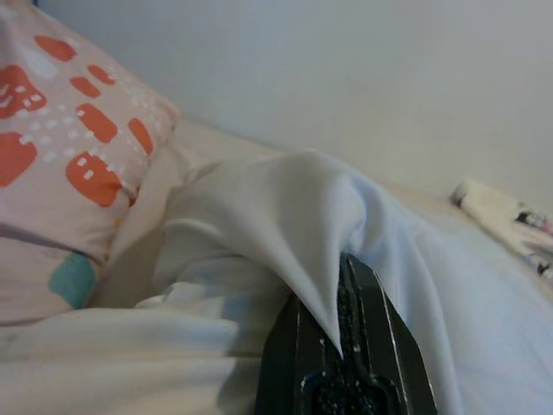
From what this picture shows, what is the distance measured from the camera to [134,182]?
0.476m

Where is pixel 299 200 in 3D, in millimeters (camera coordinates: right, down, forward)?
(6, -2, 113)

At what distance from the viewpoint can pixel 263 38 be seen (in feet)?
2.773

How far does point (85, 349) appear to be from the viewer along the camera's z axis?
8.6 centimetres

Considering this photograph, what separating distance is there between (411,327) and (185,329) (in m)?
0.063

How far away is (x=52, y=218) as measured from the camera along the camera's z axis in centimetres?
32.4

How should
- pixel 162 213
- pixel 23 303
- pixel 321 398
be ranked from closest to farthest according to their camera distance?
pixel 321 398, pixel 23 303, pixel 162 213

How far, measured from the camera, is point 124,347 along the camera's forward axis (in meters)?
0.087

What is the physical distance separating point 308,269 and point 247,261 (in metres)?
0.026

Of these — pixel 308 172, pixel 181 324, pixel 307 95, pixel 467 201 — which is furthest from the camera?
pixel 467 201

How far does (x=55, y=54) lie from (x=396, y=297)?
55.1cm

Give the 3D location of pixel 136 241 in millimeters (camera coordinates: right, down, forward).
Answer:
(-190, 45, 459)

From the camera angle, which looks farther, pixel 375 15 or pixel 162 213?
pixel 375 15

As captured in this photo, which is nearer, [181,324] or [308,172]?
[181,324]

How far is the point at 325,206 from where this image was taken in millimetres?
104

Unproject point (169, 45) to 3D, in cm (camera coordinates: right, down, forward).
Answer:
(-26.1, -38.3, 82.2)

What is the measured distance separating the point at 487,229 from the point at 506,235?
0.058m

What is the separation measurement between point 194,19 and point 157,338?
2.863 ft

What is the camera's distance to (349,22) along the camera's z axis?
2.816 feet

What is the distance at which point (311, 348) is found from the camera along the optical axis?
7.2 cm

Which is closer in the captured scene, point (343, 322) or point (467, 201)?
point (343, 322)

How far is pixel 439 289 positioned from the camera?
115 mm

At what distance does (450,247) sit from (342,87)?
877 millimetres
